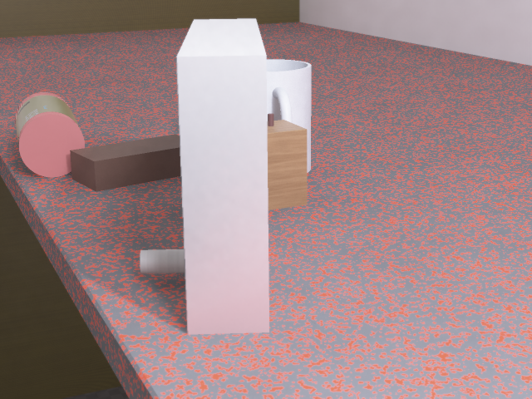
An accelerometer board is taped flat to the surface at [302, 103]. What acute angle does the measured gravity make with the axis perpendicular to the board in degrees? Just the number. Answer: 90
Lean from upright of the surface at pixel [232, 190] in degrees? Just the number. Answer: 0
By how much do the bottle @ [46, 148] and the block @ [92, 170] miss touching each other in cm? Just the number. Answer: 0.7
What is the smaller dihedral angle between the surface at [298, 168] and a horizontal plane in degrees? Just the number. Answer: 90
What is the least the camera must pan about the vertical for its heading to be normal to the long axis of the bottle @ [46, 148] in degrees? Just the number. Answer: 73
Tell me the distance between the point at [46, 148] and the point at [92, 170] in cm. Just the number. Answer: 7.0
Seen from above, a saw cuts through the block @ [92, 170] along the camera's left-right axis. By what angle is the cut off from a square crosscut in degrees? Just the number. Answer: 55
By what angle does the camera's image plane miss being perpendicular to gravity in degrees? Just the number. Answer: 73
